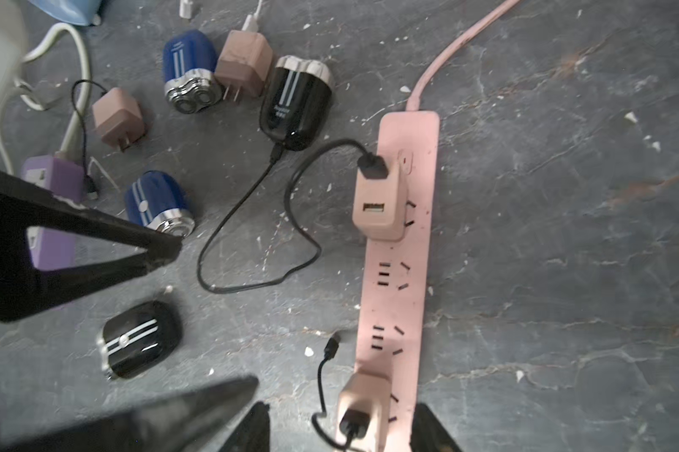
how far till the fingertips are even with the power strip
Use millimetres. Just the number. 108
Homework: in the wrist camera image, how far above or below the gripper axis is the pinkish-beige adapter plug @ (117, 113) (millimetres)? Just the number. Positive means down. -78
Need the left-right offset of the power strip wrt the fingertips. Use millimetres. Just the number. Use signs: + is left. -34
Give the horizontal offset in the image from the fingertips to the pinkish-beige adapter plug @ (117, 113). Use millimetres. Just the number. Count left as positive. 237
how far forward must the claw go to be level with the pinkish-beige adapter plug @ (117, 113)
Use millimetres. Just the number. 259
